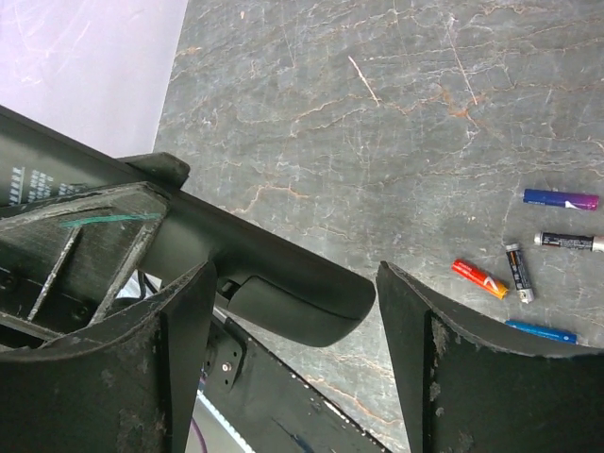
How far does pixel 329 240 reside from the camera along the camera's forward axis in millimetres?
381

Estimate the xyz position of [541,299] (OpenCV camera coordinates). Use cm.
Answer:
(17.2, 5.2, 26.1)

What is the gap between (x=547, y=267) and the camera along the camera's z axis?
260mm

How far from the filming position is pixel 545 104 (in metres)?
0.266

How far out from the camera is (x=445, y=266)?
1.000 feet

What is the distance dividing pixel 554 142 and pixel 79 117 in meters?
0.631

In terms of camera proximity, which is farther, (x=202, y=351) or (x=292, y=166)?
(x=292, y=166)

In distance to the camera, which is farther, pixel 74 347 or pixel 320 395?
pixel 320 395

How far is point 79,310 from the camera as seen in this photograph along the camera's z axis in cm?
15.8

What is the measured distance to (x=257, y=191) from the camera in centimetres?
45.3

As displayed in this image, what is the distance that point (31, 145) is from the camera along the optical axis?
0.128 meters

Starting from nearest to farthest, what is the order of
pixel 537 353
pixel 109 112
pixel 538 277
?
pixel 537 353, pixel 538 277, pixel 109 112

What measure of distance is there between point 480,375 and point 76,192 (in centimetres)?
13.7

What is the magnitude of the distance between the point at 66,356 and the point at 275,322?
0.375ft

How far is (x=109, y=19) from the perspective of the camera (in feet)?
1.839

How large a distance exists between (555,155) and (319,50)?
257 mm

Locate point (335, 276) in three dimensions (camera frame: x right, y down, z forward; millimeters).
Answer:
(15, 22, 163)
